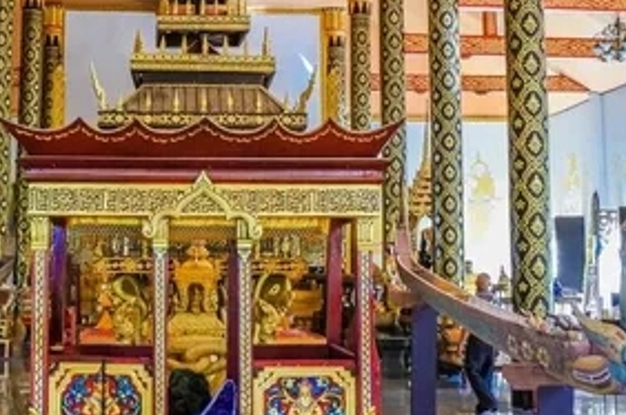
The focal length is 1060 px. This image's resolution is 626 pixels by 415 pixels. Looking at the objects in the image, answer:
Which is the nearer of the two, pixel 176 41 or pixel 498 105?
pixel 176 41

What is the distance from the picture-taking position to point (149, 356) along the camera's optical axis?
5038 millimetres

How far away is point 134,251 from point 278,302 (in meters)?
1.84

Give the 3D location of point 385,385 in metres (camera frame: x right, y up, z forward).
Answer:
(0.77, -1.93, 11.98)

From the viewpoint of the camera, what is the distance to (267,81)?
583cm

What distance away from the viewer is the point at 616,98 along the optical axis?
22.2 meters

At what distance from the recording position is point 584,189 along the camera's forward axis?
77.5ft

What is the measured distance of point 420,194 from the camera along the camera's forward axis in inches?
548

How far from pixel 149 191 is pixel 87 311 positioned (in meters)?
4.22

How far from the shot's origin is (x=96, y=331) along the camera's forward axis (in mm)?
6399

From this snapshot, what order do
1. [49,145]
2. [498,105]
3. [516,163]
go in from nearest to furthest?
[49,145] < [516,163] < [498,105]

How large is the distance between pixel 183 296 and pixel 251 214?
1.79m

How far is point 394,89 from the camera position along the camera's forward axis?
15517 millimetres

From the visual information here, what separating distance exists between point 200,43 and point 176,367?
1804mm

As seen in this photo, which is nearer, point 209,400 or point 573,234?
point 209,400

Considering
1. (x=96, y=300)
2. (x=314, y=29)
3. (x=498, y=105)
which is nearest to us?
(x=96, y=300)

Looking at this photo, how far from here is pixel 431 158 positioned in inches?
507

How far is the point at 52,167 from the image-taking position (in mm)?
4569

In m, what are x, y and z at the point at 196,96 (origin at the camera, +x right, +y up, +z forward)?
(-0.62, 0.59, 5.60)

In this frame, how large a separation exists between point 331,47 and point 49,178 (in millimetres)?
16555

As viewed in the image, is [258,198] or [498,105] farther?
[498,105]

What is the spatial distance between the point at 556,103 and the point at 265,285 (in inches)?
793

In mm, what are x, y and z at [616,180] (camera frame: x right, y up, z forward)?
(5989, 566, 21971)
